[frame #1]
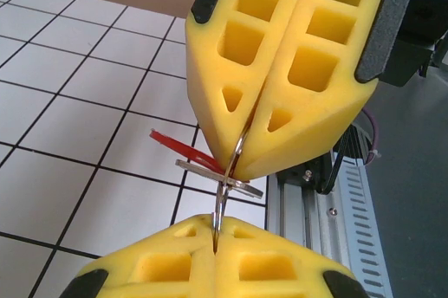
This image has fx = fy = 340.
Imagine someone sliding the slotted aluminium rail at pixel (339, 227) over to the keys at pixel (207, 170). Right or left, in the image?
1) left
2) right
1) left
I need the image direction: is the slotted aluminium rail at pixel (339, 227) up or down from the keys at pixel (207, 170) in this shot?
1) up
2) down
2) down
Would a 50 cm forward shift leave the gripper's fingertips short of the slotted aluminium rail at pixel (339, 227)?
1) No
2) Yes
1) No
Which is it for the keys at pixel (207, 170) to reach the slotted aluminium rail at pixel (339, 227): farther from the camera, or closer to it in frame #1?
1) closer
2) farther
2) farther
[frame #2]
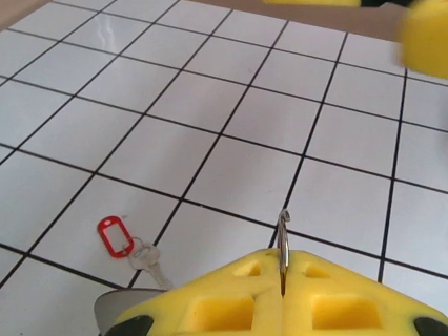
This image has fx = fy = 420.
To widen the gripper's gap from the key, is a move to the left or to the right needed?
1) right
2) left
1) right
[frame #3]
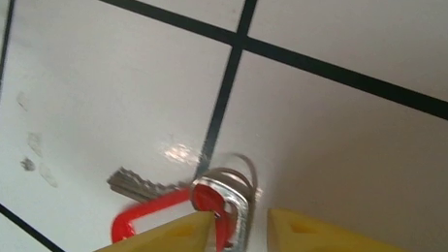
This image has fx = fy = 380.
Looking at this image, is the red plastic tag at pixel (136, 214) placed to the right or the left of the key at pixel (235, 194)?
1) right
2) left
2) left
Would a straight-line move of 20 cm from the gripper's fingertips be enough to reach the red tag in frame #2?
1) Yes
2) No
2) No
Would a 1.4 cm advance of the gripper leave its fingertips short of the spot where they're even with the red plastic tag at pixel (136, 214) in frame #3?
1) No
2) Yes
2) Yes
